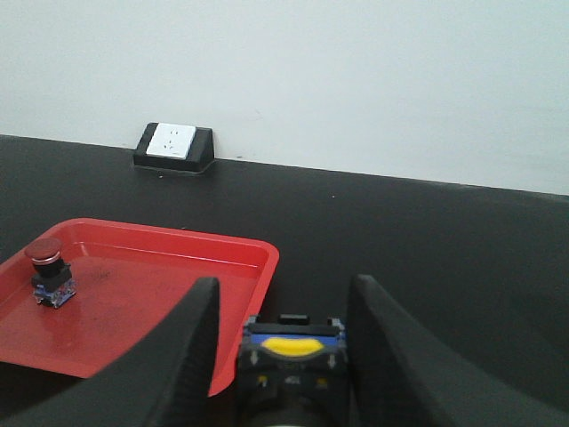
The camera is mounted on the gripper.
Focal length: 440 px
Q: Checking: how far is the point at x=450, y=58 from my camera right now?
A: roughly 0.806m
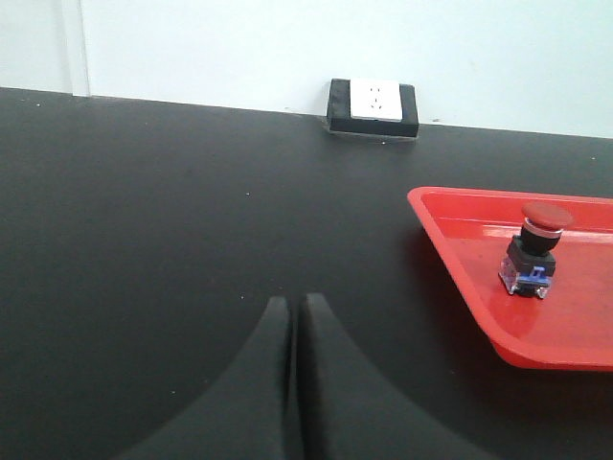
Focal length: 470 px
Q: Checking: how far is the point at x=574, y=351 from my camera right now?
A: roughly 0.309m
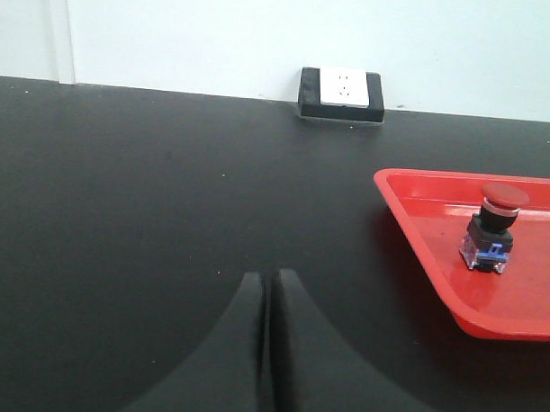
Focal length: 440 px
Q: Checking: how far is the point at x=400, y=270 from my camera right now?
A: roughly 0.406m
